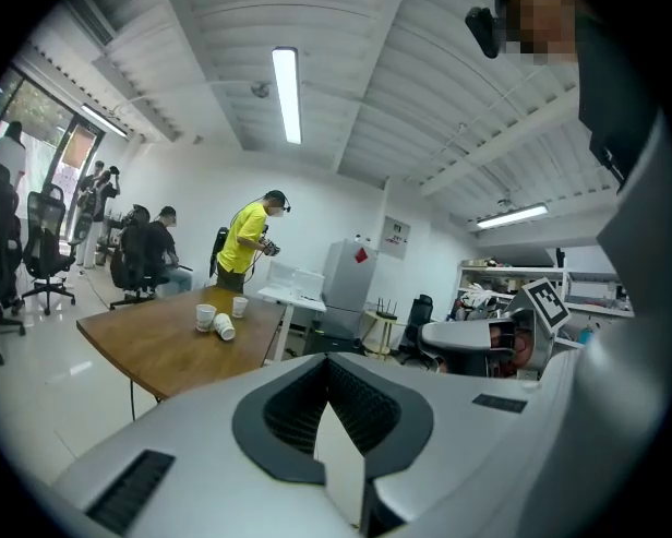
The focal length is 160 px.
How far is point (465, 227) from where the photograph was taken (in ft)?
10.137

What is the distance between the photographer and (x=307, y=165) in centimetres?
244.3

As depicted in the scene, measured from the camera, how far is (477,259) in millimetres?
3177

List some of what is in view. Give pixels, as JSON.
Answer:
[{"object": "ceiling lamp", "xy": [286, 94]}]

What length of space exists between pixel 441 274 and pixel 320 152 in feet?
10.266

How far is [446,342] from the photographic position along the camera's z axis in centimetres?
12.3

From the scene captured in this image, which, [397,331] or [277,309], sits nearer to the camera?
[277,309]

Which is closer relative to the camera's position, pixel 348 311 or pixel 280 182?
pixel 348 311

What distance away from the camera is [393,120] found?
4.697ft

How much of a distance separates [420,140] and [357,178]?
4.031 feet

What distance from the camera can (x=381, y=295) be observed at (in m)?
2.479

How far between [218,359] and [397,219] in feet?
9.035

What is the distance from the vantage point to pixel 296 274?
154.8 centimetres

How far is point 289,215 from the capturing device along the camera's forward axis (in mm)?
2400

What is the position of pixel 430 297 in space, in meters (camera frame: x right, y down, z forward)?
(1.687, 0.509, 2.708)

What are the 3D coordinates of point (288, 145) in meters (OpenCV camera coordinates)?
(-0.782, -2.083, 2.307)

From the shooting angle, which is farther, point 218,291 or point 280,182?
point 280,182

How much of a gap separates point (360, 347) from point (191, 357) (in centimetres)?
182.1
